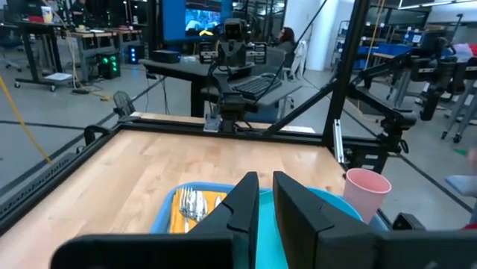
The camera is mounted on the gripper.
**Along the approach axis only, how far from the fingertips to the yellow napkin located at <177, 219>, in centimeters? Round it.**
27 cm along the approach axis.

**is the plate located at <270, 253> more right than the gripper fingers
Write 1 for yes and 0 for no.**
1

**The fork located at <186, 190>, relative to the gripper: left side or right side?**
Hmm, left.

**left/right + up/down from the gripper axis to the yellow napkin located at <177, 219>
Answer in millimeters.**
Move the gripper 128 mm left and 242 mm down.

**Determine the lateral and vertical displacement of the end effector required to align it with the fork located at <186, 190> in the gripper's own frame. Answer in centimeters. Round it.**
The in-plane displacement from the gripper axis to the fork located at <186, 190> amounts to 12 cm left and 22 cm down.

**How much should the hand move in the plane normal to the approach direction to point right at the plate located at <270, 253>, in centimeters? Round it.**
To center the plate located at <270, 253> on the tool axis, the gripper moves 4 cm right and 27 cm down.

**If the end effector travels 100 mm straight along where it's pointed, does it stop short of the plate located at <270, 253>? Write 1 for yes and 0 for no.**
1

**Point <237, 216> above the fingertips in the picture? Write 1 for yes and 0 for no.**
0.

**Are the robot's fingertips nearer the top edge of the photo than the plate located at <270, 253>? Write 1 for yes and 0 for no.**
1.

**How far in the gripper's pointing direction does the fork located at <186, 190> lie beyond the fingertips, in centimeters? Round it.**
Around 34 cm forward.

